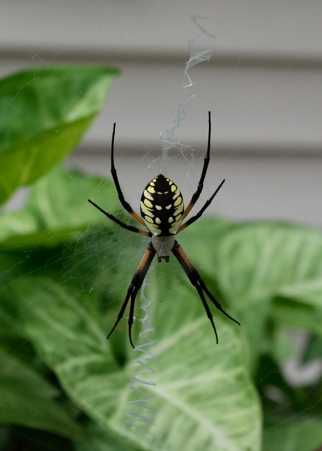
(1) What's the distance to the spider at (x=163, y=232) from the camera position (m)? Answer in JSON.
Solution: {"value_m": 0.18}
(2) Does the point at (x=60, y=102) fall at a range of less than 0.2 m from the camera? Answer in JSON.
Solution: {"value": true}
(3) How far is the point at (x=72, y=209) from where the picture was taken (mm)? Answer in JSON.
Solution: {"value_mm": 207}
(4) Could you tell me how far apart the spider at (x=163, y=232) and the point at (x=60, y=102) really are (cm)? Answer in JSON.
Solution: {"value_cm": 5}
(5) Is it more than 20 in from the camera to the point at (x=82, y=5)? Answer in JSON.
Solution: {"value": false}
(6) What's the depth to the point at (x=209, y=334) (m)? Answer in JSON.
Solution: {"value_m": 0.18}
